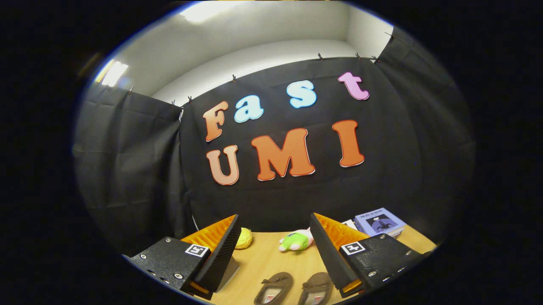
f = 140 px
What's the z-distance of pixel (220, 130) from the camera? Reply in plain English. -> Pixel (220, 130) has a depth from the camera of 103.9 centimetres.
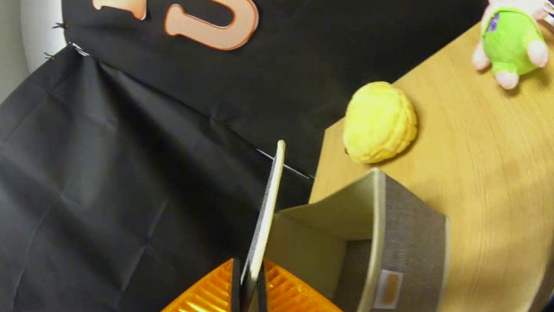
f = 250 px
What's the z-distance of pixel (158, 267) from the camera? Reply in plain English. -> Pixel (158, 267) has a depth from the camera of 70.9 centimetres.
